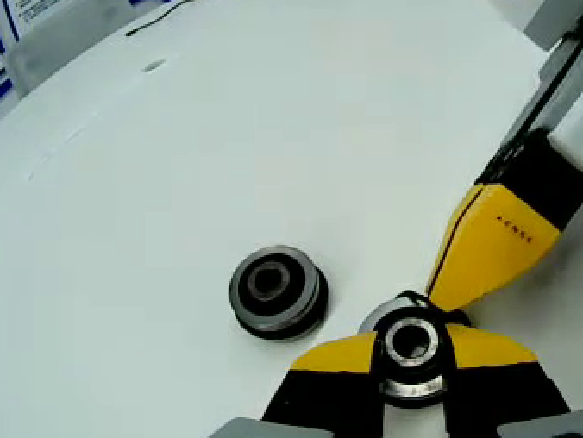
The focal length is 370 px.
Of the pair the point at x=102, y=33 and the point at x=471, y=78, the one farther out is the point at x=102, y=33.
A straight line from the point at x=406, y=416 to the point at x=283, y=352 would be 5.9 centimeters long.
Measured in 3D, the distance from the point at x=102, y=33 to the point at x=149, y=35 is 37.0 centimeters.
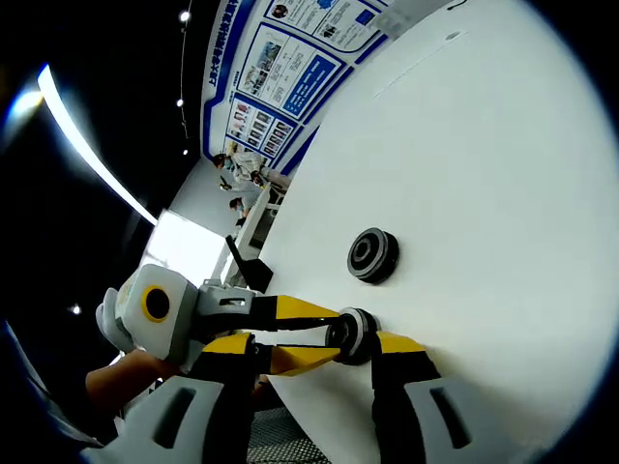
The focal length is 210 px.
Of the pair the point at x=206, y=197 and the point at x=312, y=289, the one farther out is the point at x=206, y=197.
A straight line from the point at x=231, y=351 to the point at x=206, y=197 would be 440.2 centimeters long.
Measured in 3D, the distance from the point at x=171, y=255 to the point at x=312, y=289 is 411.6 centimeters.
